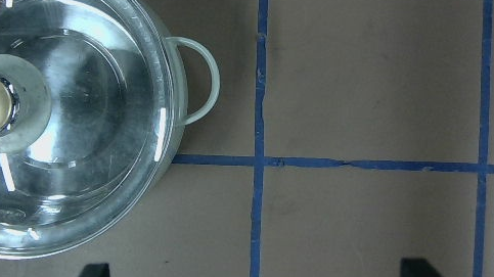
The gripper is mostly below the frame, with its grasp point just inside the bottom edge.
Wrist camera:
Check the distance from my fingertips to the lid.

0.226 meters

